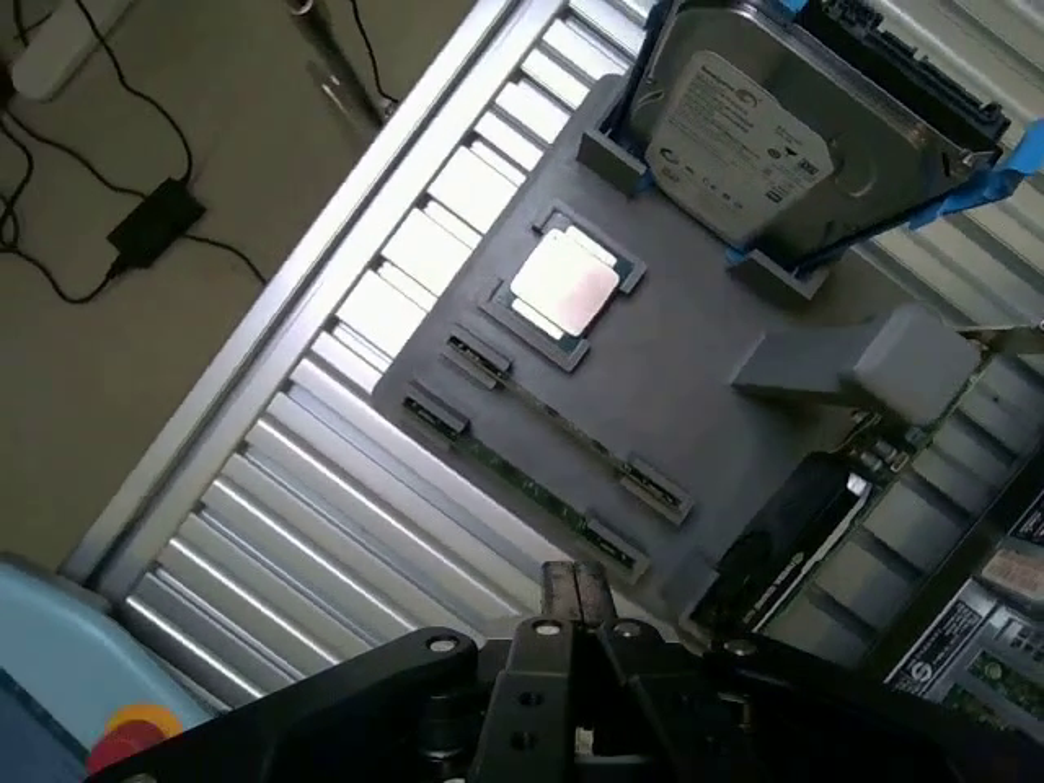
the square processor - width: 43 millimeters
the square processor vs the hard drive farther: the square processor
